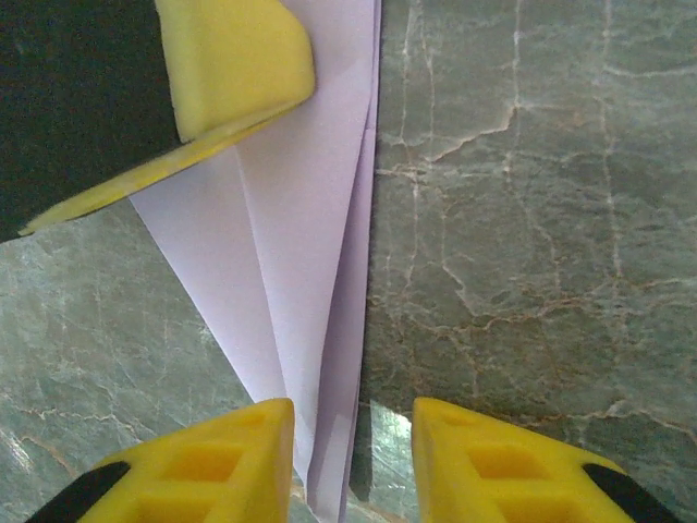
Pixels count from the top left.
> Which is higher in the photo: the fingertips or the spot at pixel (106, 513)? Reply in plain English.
In the photo, the fingertips appear higher than the spot at pixel (106, 513).
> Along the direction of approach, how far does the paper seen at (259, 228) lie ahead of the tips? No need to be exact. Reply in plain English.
Projected onto the approach axis, the distance from the fingertips to the paper seen at (259, 228) comes to 35 mm.
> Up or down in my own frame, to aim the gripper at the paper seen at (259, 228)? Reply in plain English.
In the end effector's frame, the vertical direction toward the paper seen at (259, 228) is up.
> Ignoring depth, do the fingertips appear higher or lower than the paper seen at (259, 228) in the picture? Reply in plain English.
The fingertips are lower in the picture.
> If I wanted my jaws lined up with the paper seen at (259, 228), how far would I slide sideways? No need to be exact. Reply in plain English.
The left/right displacement of the paper seen at (259, 228) relative to the tool tip is 25 mm left.
